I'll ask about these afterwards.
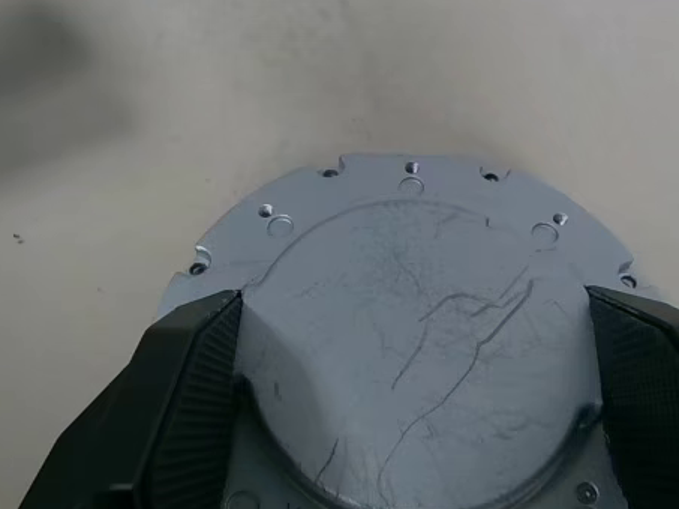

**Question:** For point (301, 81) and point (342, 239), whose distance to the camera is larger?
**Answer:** It's point (301, 81).

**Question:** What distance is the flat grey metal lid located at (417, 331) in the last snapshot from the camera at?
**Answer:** Somewhere near 94 mm.

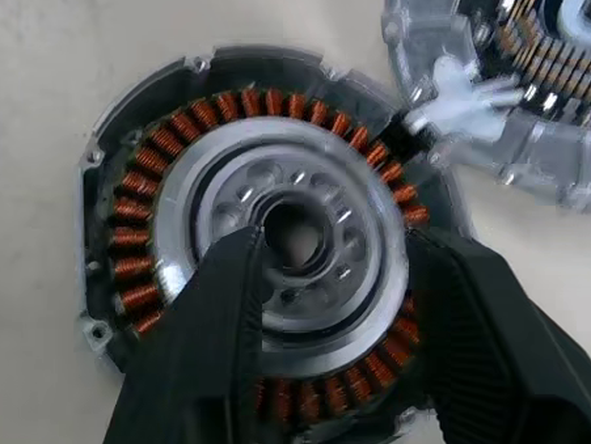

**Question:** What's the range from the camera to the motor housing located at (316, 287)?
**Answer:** Depth: 114 mm.

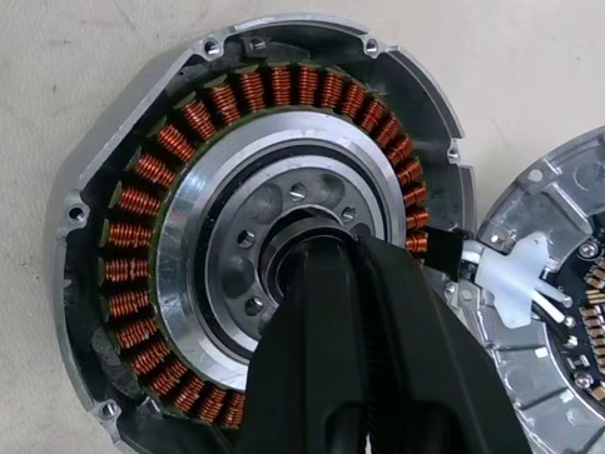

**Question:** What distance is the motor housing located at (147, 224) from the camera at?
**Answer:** Around 86 mm.

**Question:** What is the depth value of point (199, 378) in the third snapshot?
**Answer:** The depth is 99 mm.

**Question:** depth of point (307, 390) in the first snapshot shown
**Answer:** It's roughly 90 mm from the lens.

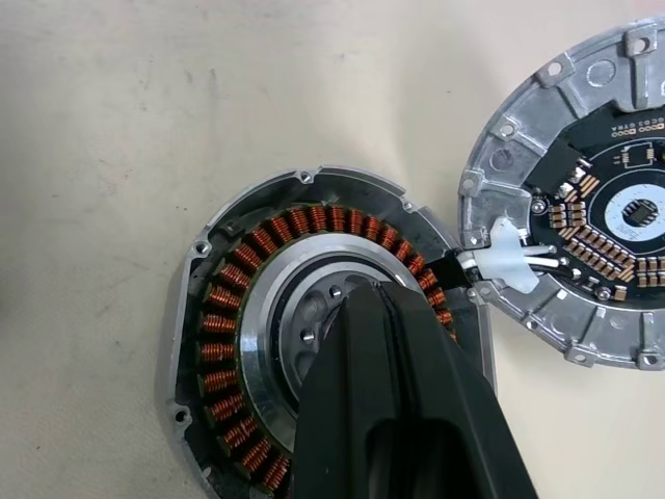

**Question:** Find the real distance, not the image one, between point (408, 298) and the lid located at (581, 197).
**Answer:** About 67 mm.

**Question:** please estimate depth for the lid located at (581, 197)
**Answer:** Estimated at 113 mm.

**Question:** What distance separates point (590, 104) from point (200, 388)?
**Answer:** Somewhere around 115 mm.

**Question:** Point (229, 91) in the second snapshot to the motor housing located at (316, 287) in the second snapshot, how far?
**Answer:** approx 52 mm

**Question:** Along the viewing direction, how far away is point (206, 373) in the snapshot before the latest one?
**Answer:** I'd estimate 98 mm.

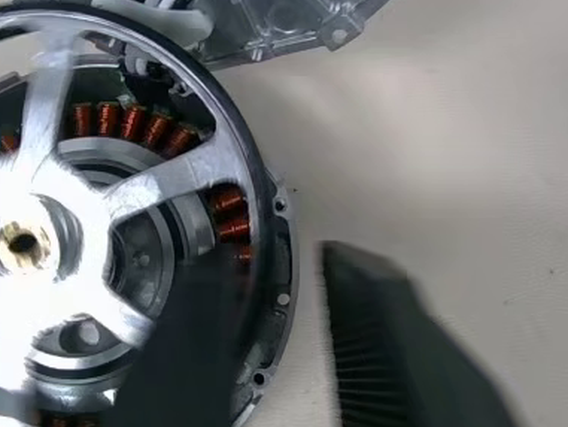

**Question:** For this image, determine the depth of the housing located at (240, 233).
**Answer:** It's roughly 116 mm from the lens.

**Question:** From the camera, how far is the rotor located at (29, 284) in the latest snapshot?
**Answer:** Its depth is about 95 mm.

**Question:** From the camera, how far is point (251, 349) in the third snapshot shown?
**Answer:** 100 mm.

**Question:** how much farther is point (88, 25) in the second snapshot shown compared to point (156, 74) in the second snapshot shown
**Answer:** Point (88, 25) in the second snapshot shown sits 30 mm further back.

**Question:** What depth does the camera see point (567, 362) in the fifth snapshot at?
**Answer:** About 138 mm from the camera.

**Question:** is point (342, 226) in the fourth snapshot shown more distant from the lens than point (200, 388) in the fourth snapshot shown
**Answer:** yes

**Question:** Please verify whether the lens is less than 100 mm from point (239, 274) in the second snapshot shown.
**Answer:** yes

